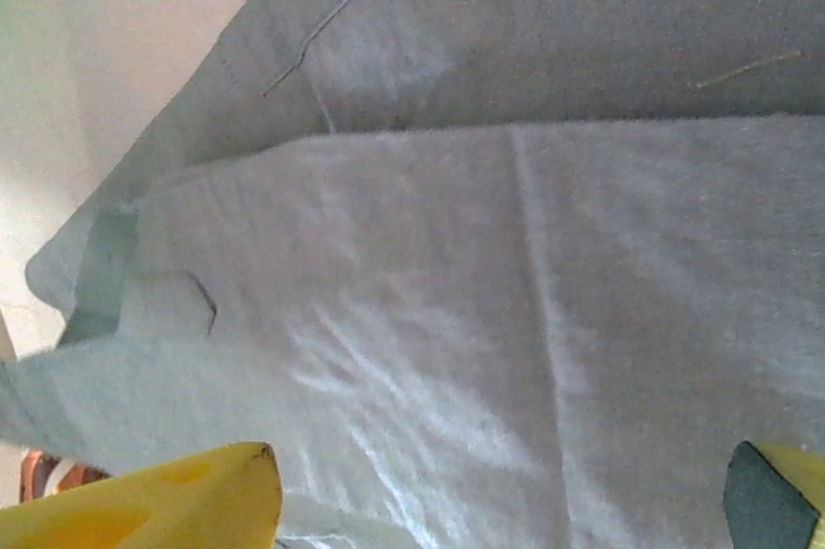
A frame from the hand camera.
The approach depth from the fingertips to the grey cloth at (505, 343) is about 7.2 cm.
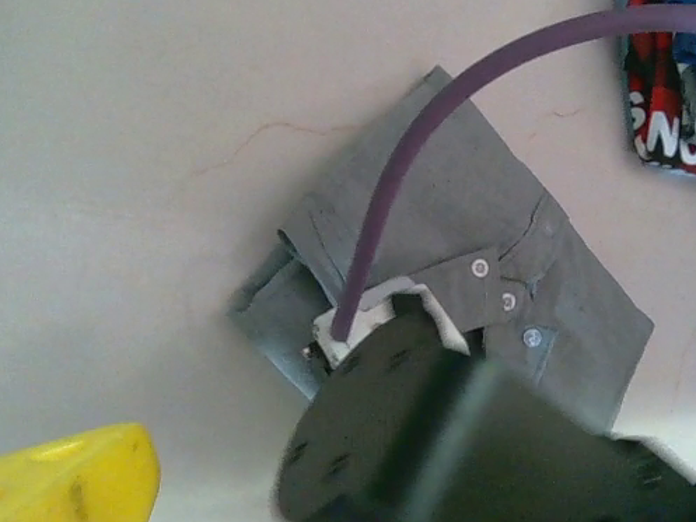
The approach depth from the fingertips to the grey cloth at (478, 233) is about 27.8 cm.
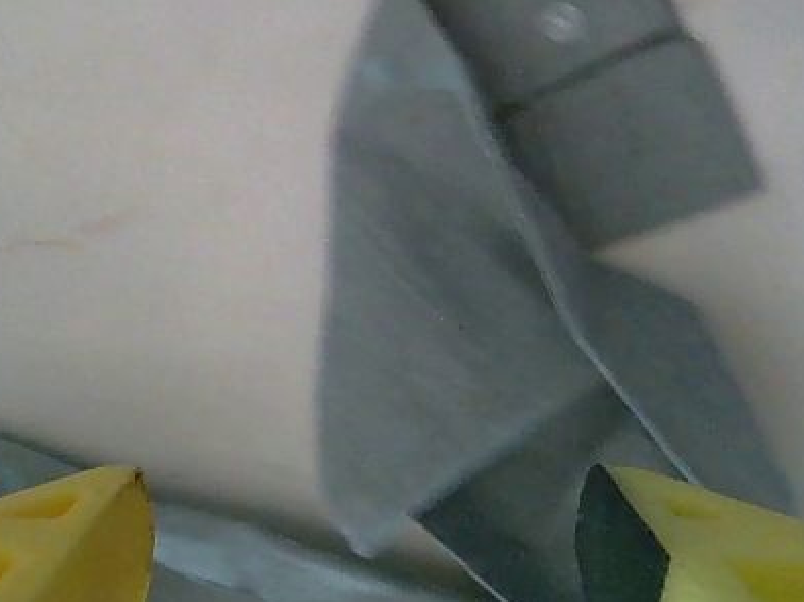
The approach depth from the fingertips to the grey cloth at (535, 115) is about 16.3 cm.
